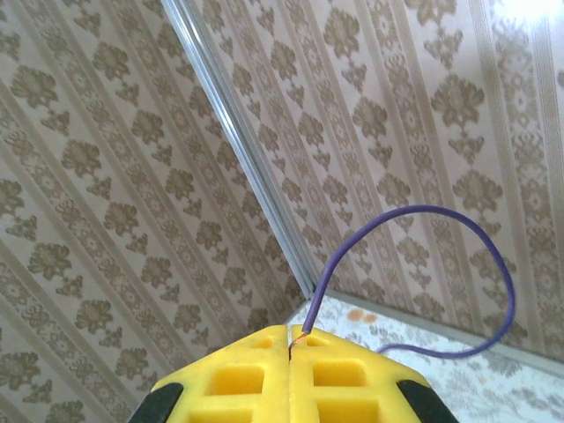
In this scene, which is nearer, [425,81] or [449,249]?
[425,81]

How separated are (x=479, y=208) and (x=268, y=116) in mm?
444

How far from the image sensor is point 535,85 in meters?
0.38

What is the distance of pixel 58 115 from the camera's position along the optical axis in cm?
61.1

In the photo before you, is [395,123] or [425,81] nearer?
[425,81]

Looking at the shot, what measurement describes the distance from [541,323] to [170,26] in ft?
2.88

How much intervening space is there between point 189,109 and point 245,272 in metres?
0.41

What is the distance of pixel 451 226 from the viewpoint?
1.828 feet

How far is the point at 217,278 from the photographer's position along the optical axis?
2.702 feet

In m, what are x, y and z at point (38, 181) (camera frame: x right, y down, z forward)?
(-0.433, -0.051, 0.598)

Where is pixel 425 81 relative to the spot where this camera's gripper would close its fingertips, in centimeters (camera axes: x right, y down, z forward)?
(18.8, -21.0, 36.8)

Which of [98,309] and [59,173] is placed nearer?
[59,173]

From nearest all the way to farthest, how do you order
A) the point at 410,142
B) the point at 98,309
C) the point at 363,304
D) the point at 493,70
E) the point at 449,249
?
the point at 493,70, the point at 410,142, the point at 449,249, the point at 98,309, the point at 363,304

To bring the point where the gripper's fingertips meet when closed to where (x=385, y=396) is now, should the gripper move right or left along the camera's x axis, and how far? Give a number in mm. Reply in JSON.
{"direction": "right", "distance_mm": 16}

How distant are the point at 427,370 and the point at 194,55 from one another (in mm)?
780

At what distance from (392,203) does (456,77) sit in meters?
0.25

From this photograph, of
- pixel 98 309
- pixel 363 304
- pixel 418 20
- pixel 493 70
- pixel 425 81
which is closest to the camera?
pixel 493 70

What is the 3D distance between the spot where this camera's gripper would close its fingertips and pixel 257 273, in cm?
81.3

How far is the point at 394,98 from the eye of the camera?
19.93 inches

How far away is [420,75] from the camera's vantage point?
1.510 feet

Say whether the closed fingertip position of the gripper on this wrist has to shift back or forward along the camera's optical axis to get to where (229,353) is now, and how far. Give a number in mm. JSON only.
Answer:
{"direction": "back", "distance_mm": 19}

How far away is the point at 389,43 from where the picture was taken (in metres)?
0.47

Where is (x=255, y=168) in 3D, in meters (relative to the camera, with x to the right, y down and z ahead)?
(-0.072, -0.103, 0.841)

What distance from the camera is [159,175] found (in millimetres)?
726

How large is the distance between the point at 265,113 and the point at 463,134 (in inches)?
16.06

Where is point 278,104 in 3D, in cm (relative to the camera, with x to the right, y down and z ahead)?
(-1.3, -21.6, 69.5)

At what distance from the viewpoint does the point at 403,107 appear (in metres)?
0.51
